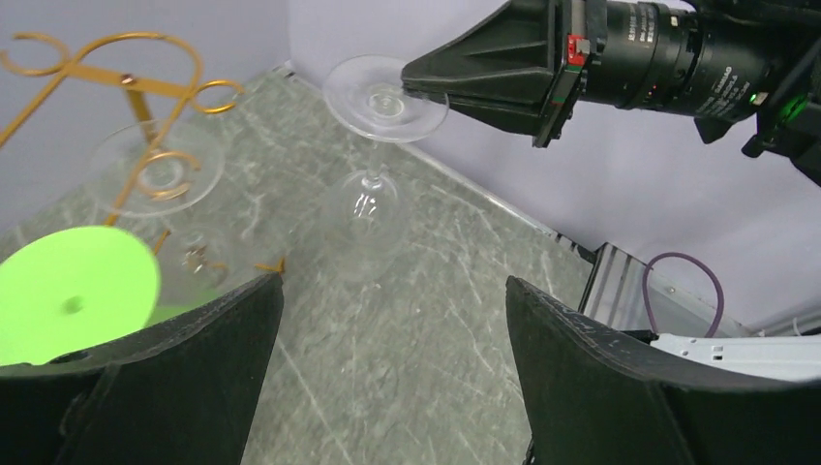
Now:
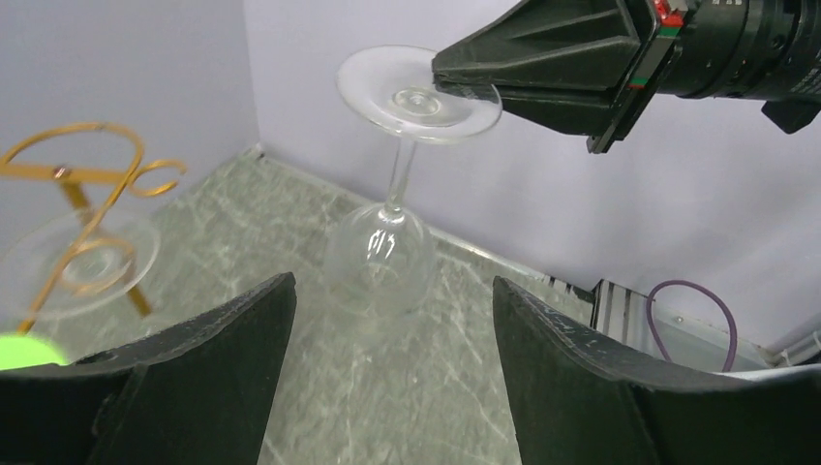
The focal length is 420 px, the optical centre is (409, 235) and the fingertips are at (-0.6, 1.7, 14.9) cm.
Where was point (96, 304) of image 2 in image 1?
[169, 210]
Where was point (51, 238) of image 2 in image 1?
[130, 143]
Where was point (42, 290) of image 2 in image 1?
[122, 190]
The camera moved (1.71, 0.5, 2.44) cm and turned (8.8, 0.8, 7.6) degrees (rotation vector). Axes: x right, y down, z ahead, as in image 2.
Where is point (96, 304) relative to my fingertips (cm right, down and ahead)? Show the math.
Match in image 1: (169, 210)
Lens distortion: small
Without the rotation = (169, 210) rotated by (-8.8, -0.8, -7.6) degrees = (162, 308)
Disparity in x = 162 - 96 = 66 px
Pixels from centre = 162 - 409 = -247 px
Depth = (focal length · move right - pixels from centre · move ahead) / disparity = (420 · 1.71 - (-247) · 2.44) / 66 = (718.2 - (-602.68)) / 66 = 1320.88 / 66 = 20.0 cm
Right of the camera ≈ -15.1 cm
Down from the camera ≈ 3.4 cm
From the fingertips = (right, down, depth) - fingertips = (-15.1, 3.4, 20.0) - (-0.6, 1.7, 14.9) = (-14.5, 1.7, 5.1) cm
Would the fingertips close on that exact spot? no
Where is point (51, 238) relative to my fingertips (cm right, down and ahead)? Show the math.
Match in image 1: (130, 143)
Lens distortion: small
Without the rotation = (130, 143) rotated by (-8.8, -0.8, -7.6) degrees = (120, 246)
Disparity in x = 120 - 51 = 69 px
Pixels from centre = 120 - 409 = -289 px
Depth = (focal length · move right - pixels from centre · move ahead) / disparity = (420 · 1.71 - (-289) · 2.44) / 69 = (718.2 - (-705.16)) / 69 = 1423.36 / 69 = 20.6 cm
Right of the camera ≈ -17.8 cm
Down from the camera ≈ 0.2 cm
From the fingertips = (right, down, depth) - fingertips = (-17.8, 0.2, 20.6) - (-0.6, 1.7, 14.9) = (-17.2, -1.5, 5.7) cm
Would the fingertips close on that exact spot? no
